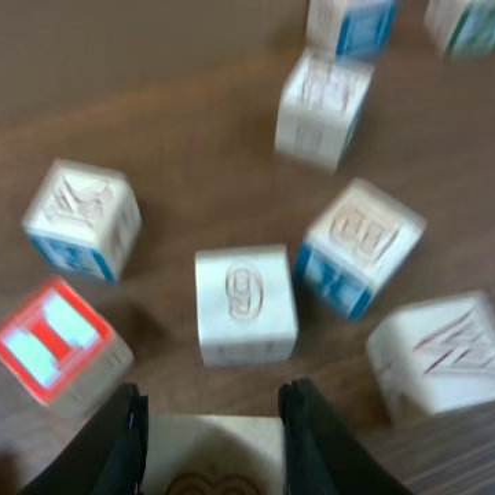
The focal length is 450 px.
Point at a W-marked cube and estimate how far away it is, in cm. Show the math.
Pixel: (444, 363)
Opposite edges: (432, 301), (458, 408)
Size in the image = √((458 − 432)² + (408 − 301)²) = 110 px
Physical size ≈ 3.2 cm
Depth = focal length × physical size ÷ size in the image = 450 × 3.2 ÷ 110 = 13.1 cm
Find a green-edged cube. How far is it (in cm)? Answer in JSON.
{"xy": [469, 25], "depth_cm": 22.1}
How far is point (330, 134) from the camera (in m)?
0.184
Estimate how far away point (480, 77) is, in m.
0.226
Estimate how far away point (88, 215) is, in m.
0.160
